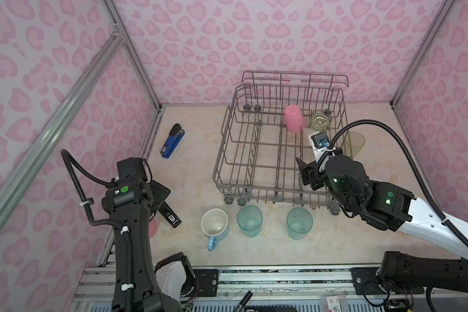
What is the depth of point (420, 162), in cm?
106.4
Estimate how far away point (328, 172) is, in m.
0.495
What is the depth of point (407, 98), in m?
1.183
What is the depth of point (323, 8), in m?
0.917
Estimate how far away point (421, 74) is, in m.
1.064
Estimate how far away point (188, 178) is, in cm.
98.6
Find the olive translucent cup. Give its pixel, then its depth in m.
(357, 139), 0.984 m
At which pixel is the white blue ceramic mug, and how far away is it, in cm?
(214, 223), 85.0 cm
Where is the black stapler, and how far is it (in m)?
(171, 217), 0.843 m
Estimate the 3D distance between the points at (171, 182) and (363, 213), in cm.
74.0
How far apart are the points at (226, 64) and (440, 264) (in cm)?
96.8
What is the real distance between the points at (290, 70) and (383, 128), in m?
0.655
